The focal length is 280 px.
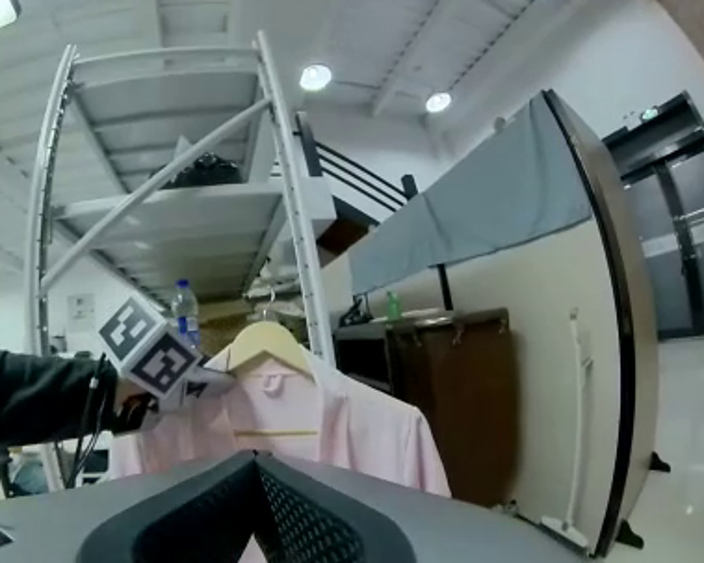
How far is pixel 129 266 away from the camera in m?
0.931

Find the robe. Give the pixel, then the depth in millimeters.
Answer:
(309, 420), 354 millimeters

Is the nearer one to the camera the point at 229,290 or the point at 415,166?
the point at 229,290

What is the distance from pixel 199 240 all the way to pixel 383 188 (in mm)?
4524

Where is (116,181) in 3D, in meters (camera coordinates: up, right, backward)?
(0.564, -1.161, -1.066)

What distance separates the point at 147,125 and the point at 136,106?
113mm

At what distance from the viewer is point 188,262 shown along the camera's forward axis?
107.7 centimetres

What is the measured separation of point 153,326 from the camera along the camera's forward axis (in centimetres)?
18.6

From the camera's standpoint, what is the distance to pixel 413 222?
2155 millimetres

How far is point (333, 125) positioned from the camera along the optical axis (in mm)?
5001

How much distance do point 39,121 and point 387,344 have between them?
363.6 cm

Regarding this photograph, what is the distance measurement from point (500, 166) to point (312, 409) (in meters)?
1.595

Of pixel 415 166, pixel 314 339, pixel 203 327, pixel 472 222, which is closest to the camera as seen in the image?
pixel 314 339

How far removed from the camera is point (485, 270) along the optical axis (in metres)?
1.569

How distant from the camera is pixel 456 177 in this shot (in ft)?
5.837

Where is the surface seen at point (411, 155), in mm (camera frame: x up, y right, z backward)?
(2492, 1266, -5635)

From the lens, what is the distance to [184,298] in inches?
25.40

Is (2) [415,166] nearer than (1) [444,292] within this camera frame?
No
